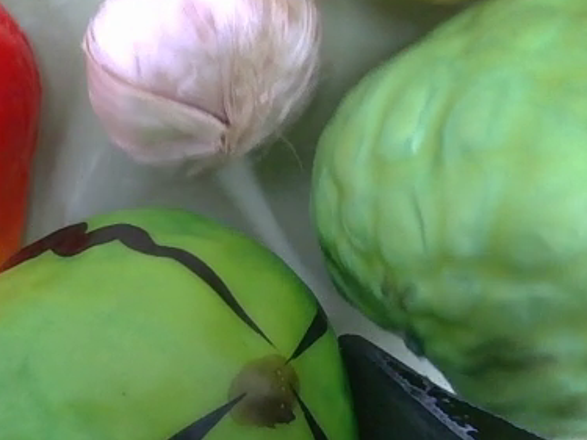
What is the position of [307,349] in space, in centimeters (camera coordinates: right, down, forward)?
(0.2, 2.1, 10.9)

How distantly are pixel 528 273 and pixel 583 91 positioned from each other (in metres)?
0.025

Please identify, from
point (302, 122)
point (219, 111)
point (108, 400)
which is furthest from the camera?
point (302, 122)

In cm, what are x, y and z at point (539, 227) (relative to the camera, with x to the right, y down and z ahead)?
(3.1, 0.1, 9.5)

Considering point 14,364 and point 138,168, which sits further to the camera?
point 138,168

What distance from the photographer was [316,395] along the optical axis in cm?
10.6

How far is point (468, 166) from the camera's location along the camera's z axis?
0.329ft

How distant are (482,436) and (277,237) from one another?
80mm

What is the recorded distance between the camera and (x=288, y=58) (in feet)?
0.427

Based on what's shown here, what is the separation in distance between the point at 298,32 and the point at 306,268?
5.8 cm

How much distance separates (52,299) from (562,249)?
0.236ft

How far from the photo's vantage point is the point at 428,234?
4.08 inches

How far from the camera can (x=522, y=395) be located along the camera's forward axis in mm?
107

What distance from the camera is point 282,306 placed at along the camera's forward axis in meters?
0.111

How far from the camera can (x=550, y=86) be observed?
0.325 feet

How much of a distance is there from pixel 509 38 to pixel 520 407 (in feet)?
0.179

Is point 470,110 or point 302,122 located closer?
point 470,110

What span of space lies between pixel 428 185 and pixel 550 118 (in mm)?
18

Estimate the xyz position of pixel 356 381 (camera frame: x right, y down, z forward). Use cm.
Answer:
(1.2, 3.2, 13.5)

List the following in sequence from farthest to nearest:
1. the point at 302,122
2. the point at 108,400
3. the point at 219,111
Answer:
the point at 302,122, the point at 219,111, the point at 108,400

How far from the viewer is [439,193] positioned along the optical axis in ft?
0.337

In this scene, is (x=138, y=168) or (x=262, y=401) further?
(x=138, y=168)

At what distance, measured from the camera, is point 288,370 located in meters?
0.103
